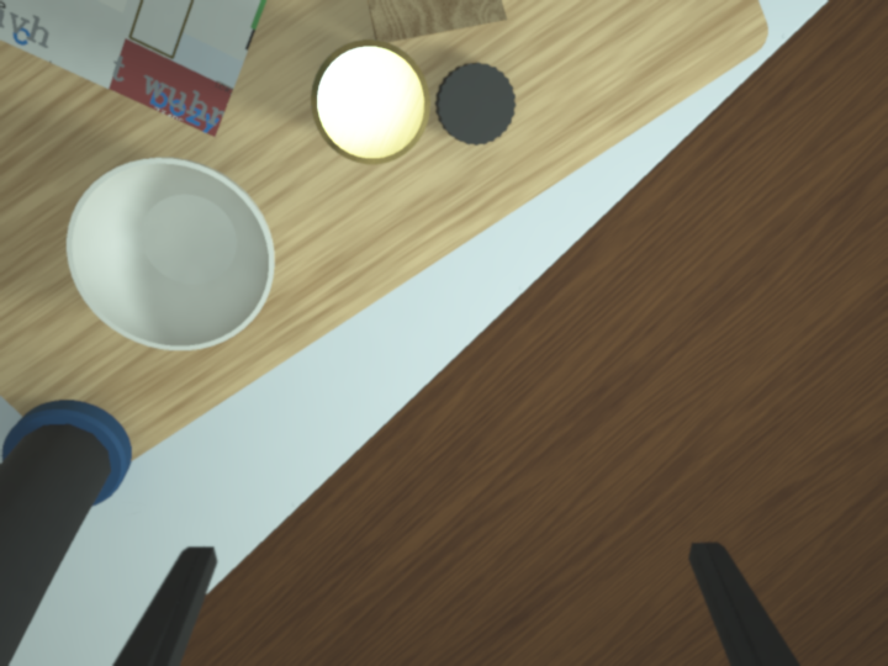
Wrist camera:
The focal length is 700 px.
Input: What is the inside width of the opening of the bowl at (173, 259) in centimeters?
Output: 12.2 cm
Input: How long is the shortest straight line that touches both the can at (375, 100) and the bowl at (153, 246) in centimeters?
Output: 6.5 cm
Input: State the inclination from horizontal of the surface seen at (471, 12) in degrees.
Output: 36°
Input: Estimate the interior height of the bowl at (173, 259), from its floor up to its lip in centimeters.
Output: 5.5 cm
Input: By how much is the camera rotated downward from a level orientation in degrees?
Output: 68°
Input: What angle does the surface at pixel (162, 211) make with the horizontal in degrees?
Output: 0°
